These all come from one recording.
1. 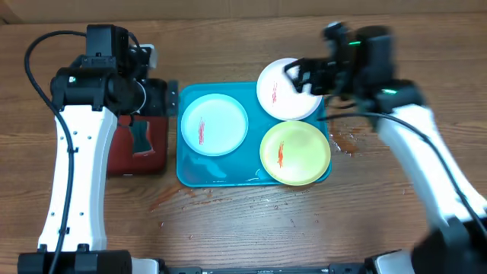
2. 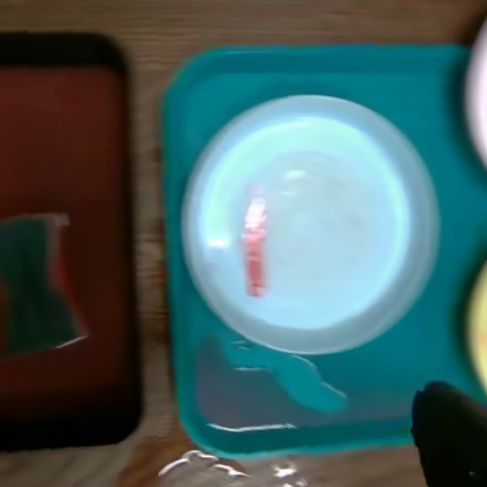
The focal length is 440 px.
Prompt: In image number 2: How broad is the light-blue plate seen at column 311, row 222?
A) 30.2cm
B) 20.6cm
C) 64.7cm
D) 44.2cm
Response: B)

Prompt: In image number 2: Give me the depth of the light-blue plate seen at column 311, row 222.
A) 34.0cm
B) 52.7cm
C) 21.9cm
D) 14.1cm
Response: A)

